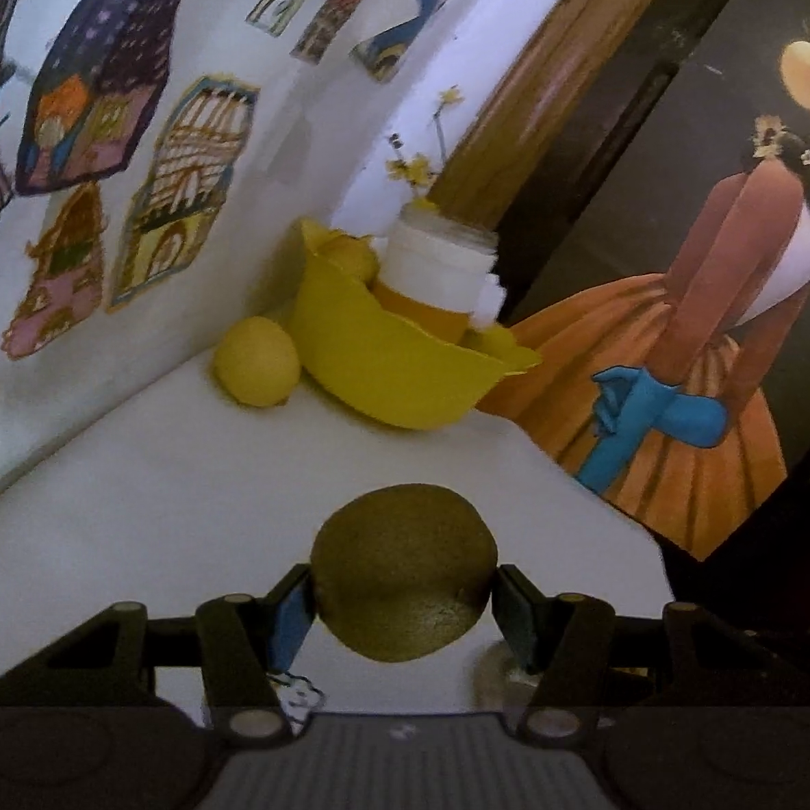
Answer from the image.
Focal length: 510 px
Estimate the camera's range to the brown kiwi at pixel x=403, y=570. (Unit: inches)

5 inches

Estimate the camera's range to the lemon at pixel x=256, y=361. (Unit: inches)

12 inches

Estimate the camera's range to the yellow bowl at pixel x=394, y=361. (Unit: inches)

13 inches

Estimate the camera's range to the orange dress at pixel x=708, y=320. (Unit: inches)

25 inches

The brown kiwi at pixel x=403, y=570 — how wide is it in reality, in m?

0.05 metres

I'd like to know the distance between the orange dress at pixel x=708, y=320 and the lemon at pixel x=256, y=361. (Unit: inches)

26 inches

